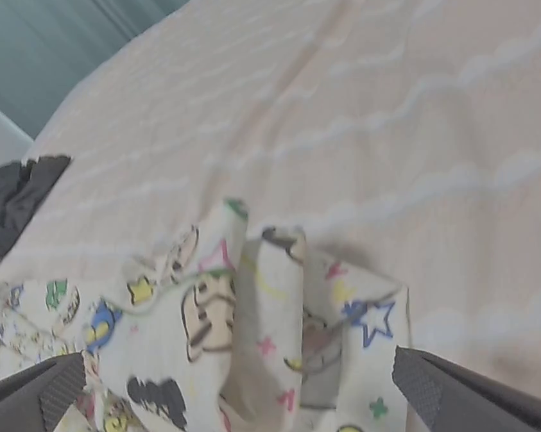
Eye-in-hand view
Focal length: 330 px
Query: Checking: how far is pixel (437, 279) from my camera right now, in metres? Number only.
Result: 0.157
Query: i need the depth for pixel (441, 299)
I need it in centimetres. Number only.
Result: 15.1
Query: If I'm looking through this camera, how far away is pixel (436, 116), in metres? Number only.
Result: 0.197
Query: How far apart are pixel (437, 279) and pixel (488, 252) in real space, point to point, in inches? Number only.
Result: 1.1
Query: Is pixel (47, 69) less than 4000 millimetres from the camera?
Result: Yes.
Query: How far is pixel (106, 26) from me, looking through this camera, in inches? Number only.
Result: 59.9
